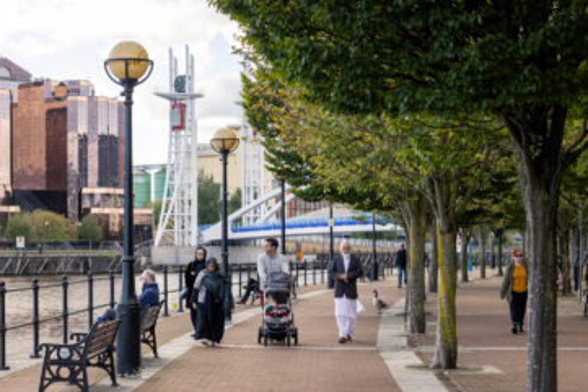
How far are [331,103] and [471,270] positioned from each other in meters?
70.1

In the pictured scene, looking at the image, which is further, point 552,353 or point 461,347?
point 461,347

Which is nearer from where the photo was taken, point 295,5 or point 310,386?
point 295,5

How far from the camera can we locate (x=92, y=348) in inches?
405

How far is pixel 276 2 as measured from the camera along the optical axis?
25.3 ft

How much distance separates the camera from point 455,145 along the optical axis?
1065cm

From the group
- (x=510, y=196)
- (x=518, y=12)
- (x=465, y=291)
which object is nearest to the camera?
(x=518, y=12)

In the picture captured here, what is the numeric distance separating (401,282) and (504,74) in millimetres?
38417

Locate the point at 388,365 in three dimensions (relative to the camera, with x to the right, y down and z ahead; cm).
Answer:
(136, 244, 1425)

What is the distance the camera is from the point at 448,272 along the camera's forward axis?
13887mm

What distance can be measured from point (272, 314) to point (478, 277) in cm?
4503

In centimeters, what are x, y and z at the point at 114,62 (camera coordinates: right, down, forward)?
(-241, -180, 1320)

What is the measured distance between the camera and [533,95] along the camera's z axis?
7275 mm

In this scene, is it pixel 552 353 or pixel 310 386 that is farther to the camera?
pixel 310 386

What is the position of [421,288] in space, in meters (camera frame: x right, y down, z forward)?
(2.67, 1.95, 20.84)

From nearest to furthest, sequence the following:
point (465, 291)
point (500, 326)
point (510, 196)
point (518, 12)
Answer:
point (518, 12)
point (500, 326)
point (510, 196)
point (465, 291)

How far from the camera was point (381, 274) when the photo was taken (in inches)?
2602

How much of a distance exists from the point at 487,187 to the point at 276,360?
11394 mm

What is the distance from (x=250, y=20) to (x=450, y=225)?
7.64 meters

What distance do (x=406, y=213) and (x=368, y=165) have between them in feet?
19.7

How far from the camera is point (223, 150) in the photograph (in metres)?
23.6

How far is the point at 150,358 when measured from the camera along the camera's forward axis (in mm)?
14367

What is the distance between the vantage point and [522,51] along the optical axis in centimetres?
694
